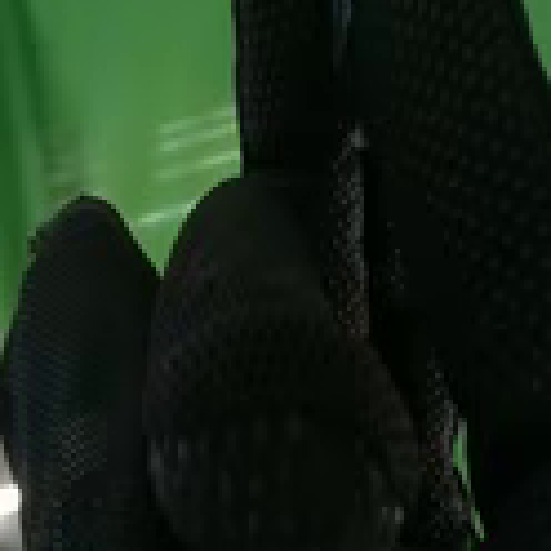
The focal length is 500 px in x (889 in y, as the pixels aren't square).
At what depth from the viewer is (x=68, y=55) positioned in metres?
1.236

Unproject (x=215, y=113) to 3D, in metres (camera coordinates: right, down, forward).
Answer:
(-0.149, -0.224, 1.224)

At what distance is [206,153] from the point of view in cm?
123.8

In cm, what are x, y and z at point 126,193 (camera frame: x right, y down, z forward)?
(-38.4, -11.9, 127.1)

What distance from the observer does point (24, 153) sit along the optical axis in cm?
128.5

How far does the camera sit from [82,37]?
1226mm

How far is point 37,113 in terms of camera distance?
1.268 m

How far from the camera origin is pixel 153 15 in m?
1.197

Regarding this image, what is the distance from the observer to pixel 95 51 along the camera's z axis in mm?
1229

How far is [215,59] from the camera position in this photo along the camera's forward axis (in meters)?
1.206

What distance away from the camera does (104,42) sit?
1222 mm
